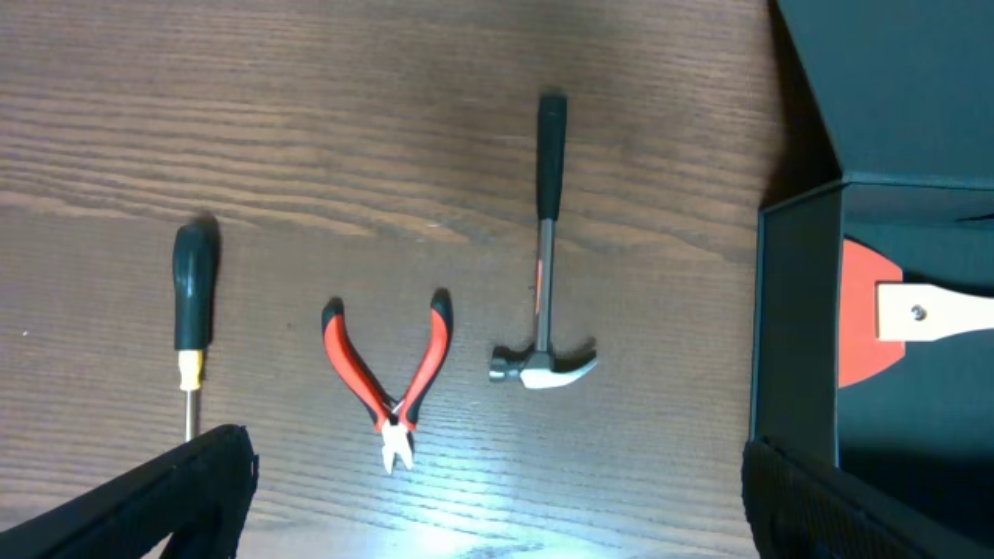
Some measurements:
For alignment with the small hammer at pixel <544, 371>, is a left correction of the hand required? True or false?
False
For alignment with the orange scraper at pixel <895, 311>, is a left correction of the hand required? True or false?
False
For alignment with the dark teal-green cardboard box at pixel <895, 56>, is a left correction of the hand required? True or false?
False
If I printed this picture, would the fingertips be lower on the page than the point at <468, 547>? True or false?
False
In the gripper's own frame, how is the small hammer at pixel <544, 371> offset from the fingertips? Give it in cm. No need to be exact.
Right 3 centimeters; down 11 centimeters; forward 18 centimeters
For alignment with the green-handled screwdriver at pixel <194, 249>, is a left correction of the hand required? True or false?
True
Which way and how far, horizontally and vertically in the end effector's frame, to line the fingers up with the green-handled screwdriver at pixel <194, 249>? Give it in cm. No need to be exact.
Left 18 centimeters; down 4 centimeters
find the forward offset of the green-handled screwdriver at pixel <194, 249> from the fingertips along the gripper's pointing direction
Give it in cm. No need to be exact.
21 centimeters
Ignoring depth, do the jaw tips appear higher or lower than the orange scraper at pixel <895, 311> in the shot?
Lower
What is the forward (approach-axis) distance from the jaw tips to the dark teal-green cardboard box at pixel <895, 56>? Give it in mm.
245 millimeters
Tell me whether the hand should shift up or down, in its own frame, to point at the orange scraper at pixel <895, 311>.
Down
